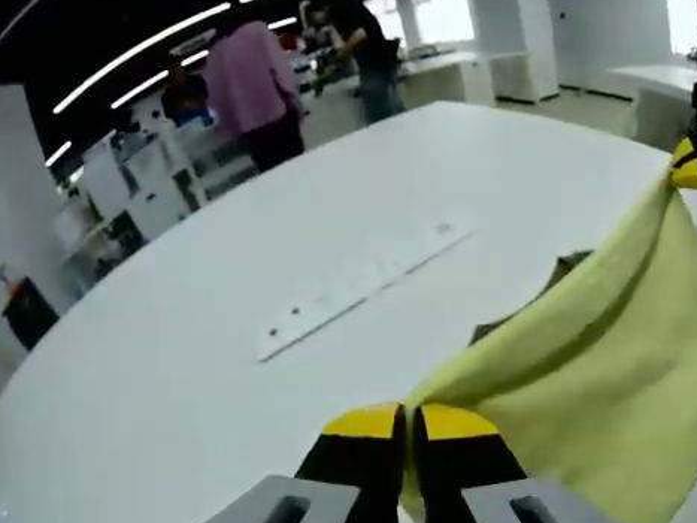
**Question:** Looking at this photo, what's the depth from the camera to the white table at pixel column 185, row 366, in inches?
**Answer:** approximately 13.0 inches

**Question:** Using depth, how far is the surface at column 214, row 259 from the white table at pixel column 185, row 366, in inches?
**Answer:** approximately 8.8 inches

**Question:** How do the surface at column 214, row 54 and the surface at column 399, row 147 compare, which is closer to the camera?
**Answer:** the surface at column 399, row 147

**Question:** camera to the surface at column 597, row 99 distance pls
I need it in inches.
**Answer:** approximately 113.0 inches

